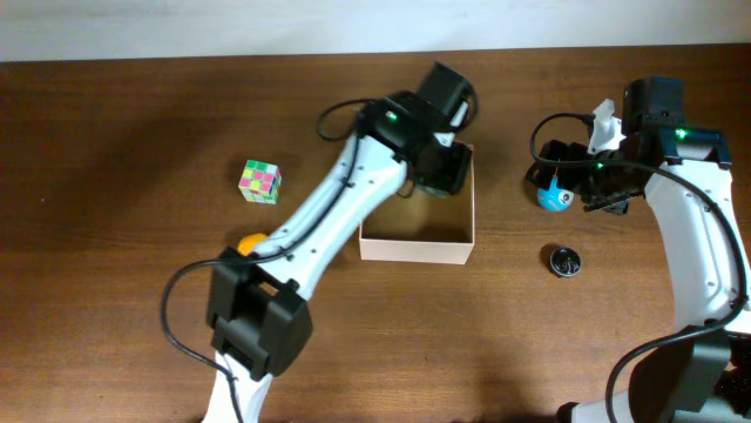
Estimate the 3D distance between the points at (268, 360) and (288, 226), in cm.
12.9
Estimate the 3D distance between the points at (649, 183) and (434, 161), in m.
0.25
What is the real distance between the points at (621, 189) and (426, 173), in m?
0.24
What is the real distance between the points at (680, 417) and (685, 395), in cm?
2.9
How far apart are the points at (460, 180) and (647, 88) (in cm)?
25.1
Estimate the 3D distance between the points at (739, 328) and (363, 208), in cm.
33.6
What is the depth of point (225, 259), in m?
0.48
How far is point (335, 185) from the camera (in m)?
0.53
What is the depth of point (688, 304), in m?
0.46
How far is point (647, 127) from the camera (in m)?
0.57
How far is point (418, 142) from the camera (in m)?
0.55
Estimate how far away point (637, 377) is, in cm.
49.6
